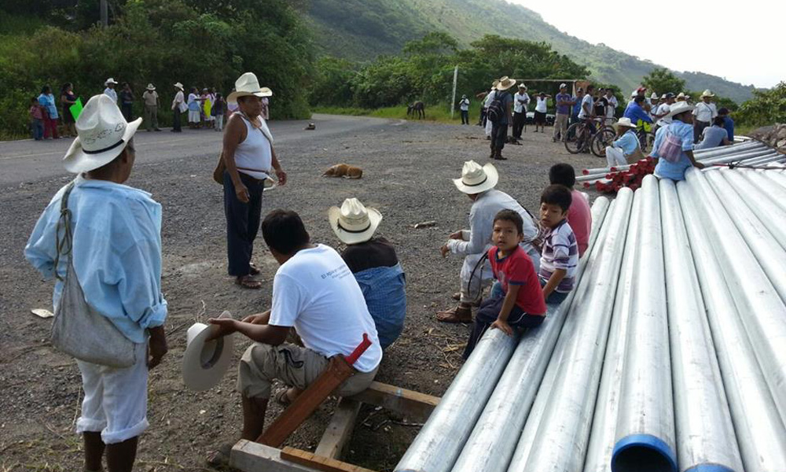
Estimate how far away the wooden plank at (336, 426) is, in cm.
281.1
